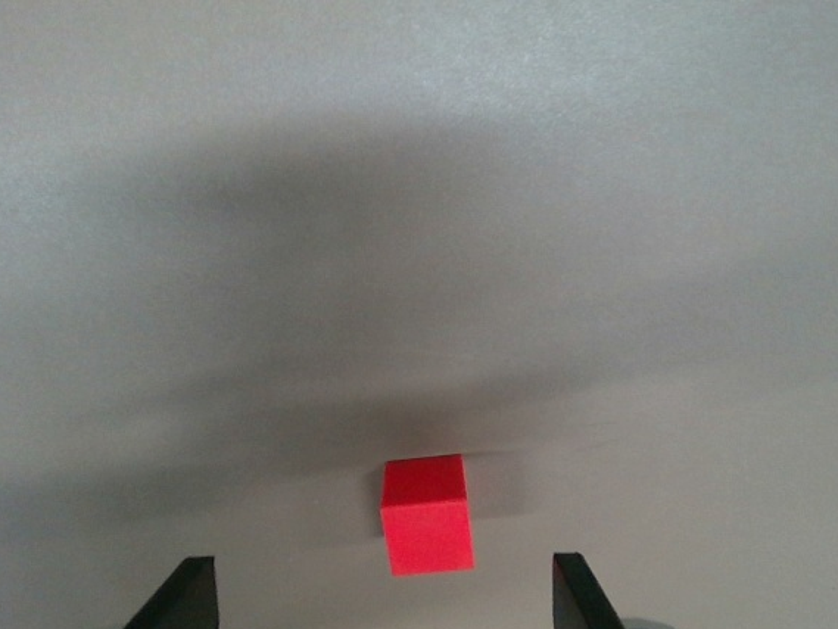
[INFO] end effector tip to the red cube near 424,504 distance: 66 mm
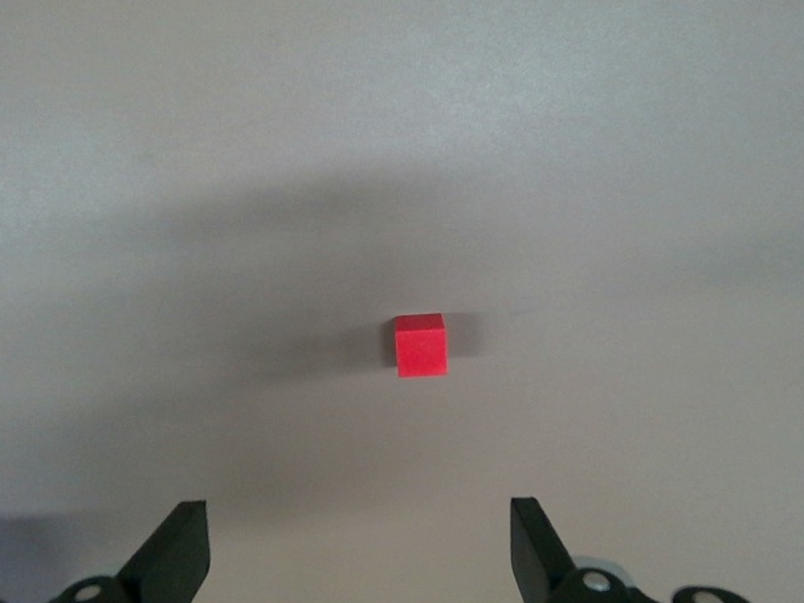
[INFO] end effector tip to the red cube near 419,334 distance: 203 mm
